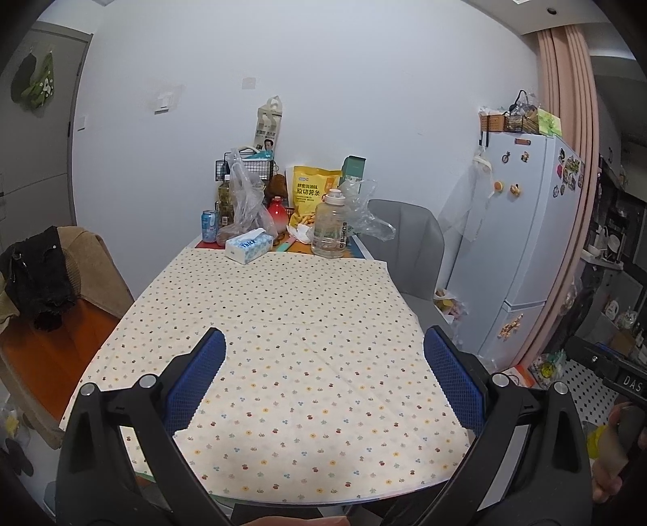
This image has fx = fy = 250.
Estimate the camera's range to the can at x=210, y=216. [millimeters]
816 millimeters
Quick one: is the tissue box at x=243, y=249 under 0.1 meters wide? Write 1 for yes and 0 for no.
1
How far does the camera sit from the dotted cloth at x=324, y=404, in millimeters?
339 millimeters
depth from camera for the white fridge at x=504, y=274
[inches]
40.5 inches
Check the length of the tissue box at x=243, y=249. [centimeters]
16.5 centimeters
